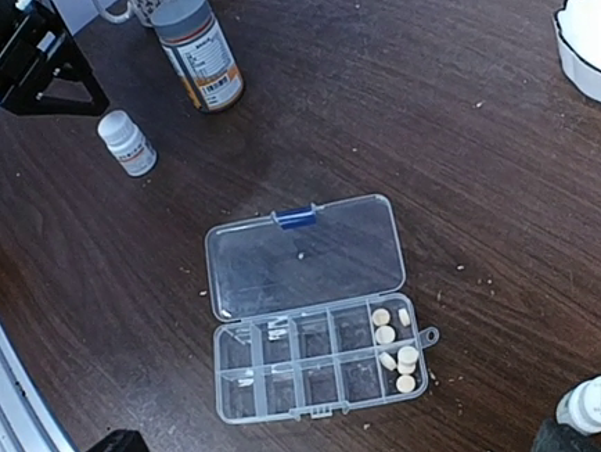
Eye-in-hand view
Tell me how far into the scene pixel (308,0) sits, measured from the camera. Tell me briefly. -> 50.5 cm from the camera.
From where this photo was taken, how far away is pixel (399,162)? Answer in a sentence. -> It's 35.3 cm away.
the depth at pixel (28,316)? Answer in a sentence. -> That's 36.6 cm.
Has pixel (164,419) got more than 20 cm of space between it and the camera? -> yes
